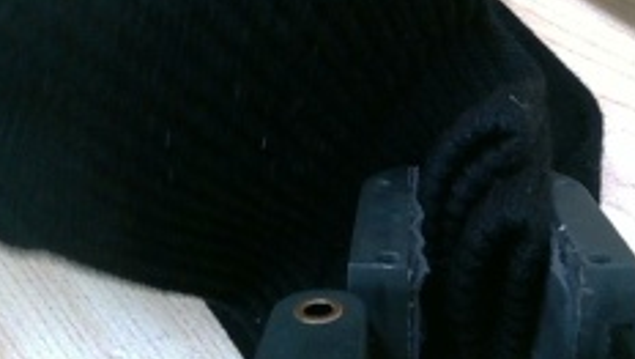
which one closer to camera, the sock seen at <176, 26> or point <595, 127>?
It looks like the sock seen at <176, 26> is nearer.
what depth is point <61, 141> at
7.4 centimeters, roughly.
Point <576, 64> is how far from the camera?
Depth: 12.6 centimeters.
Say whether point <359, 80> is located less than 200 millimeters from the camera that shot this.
Yes.
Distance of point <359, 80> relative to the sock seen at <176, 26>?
About 2.3 centimeters, straight-line.
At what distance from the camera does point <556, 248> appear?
7.2 centimeters from the camera.
